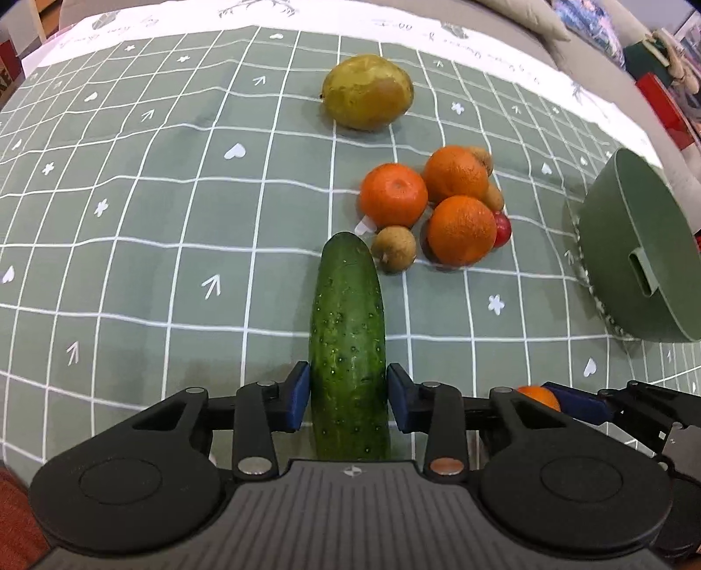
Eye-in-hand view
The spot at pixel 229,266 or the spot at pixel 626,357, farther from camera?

the spot at pixel 626,357

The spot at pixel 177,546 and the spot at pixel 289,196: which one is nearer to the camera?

the spot at pixel 177,546

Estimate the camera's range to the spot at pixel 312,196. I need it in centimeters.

around 21.1 centimetres

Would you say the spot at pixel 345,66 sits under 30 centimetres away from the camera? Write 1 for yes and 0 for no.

1

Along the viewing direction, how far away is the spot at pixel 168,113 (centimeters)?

around 21.1 centimetres

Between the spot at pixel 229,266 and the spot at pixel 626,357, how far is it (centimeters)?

around 34.3 centimetres

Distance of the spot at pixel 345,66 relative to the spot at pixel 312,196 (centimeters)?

around 10.3 centimetres

